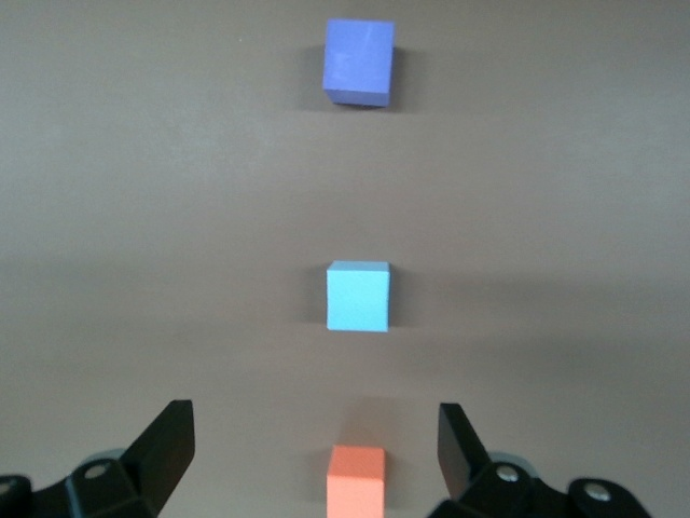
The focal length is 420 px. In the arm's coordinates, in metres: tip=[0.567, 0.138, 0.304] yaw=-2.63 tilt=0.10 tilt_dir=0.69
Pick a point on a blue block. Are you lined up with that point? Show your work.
Blue block: at (359, 296)
Where the gripper would land: (358, 290)
Gap right in the image ≈ 0.001 m
Gap up in the image ≈ -0.006 m
Image right, in the arm's axes = (cos(yaw), sin(yaw)) = (cos(-2.63), sin(-2.63)) = (-0.872, -0.490)
Image up, in the arm's axes = (-sin(yaw), cos(yaw)) = (0.490, -0.872)
Move = gap right × image right + gap up × image up = 0.001 × (-0.872, -0.490) + (-0.006) × (0.490, -0.872) = (-0.004, 0.005) m
Goal = tip + move = (0.567, 0.138) + (-0.004, 0.005) = (0.563, 0.143) m
Length of the move = √((-0.004)² + 0.005²) = 0.006 m
Lined up (within 0.02 m)? 0.006 < 0.02, so yes
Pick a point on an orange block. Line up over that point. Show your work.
Orange block: at (357, 480)
Where the gripper would land: (358, 290)
Gap right in the image ≈ -0.004 m
Gap up in the image ≈ -0.211 m
Image right, in the arm's axes = (cos(yaw), sin(yaw)) = (cos(-2.63), sin(-2.63)) = (-0.872, -0.490)
Image up, in the arm's axes = (-sin(yaw), cos(yaw)) = (0.490, -0.872)
Move = gap right × image right + gap up × image up = -0.004 × (-0.872, -0.490) + (-0.211) × (0.490, -0.872) = (-0.100, 0.186) m
Goal = tip + move = (0.567, 0.138) + (-0.100, 0.186) = (0.467, 0.324) m
Length of the move = √((-0.100)² + 0.186²) = 0.211 m
Lined up to begin with (within 0.02 m)? 0.211 ≥ 0.02, so no
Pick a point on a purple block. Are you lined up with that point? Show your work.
Purple block: at (359, 62)
Where the gripper would land: (358, 290)
Gap right in the image ≈ 0.002 m
Gap up in the image ≈ 0.208 m
Image right, in the arm's axes = (cos(yaw), sin(yaw)) = (cos(-2.63), sin(-2.63)) = (-0.872, -0.490)
Image up, in the arm's axes = (-sin(yaw), cos(yaw)) = (0.490, -0.872)
Move = gap right × image right + gap up × image up = 0.002 × (-0.872, -0.490) + 0.208 × (0.490, -0.872) = (0.100, -0.182) m
Goal = tip + move = (0.567, 0.138) + (0.100, -0.182) = (0.667, -0.044) m
Length of the move = √(0.100² + (-0.182)²) = 0.208 m
Lined up (within 0.02 m)? 0.208 ≥ 0.02, so no
